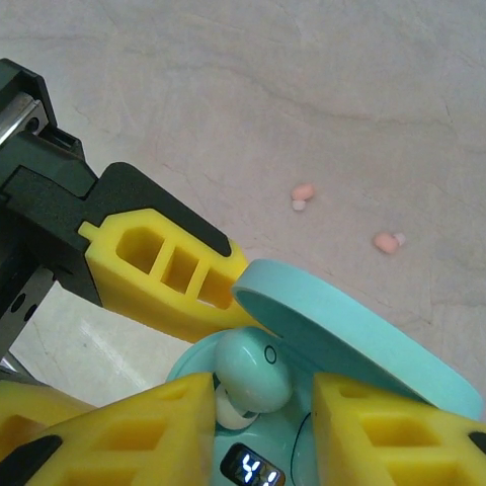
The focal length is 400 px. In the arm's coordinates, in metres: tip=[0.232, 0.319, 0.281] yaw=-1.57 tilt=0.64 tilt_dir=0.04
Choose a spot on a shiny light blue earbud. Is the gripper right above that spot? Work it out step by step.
Shiny light blue earbud: pixel (252, 365)
Spot straight below the gripper: (261, 394)
Gap right in the image ≈ -0.002 m
Gap up in the image ≈ 0.007 m
Image right, in the arm's axes = (cos(yaw), sin(yaw)) = (cos(-1.57), sin(-1.57)) = (0.001, -1.000)
Image up, in the arm's axes = (-sin(yaw), cos(yaw)) = (1.000, 0.001)
Move = gap right × image right + gap up × image up = -0.002 × (0.001, -1.000) + 0.007 × (1.000, 0.001) = (0.007, 0.002) m
Goal = tip + move = (0.232, 0.319) + (0.007, 0.002) = (0.239, 0.321) m
Distance to move = √(0.007² + 0.002²) = 0.007 m
Lined up (within 0.02 m)? 0.007 < 0.02, so yes
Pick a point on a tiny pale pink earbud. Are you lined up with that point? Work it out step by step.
Tiny pale pink earbud: pixel (302, 192)
Spot straight below the gripper: (261, 394)
Gap right in the image ≈ 0.033 m
Gap up in the image ≈ 0.130 m
Image right, in the arm's axes = (cos(yaw), sin(yaw)) = (cos(-1.57), sin(-1.57)) = (0.001, -1.000)
Image up, in the arm's axes = (-sin(yaw), cos(yaw)) = (1.000, 0.001)
Move = gap right × image right + gap up × image up = 0.033 × (0.001, -1.000) + 0.130 × (1.000, 0.001) = (0.130, -0.033) m
Goal = tip + move = (0.232, 0.319) + (0.130, -0.033) = (0.362, 0.286) m
Distance to move = √(0.130² + (-0.033)²) = 0.134 m
Lined up (within 0.02 m)? 0.134 ≥ 0.02, so no
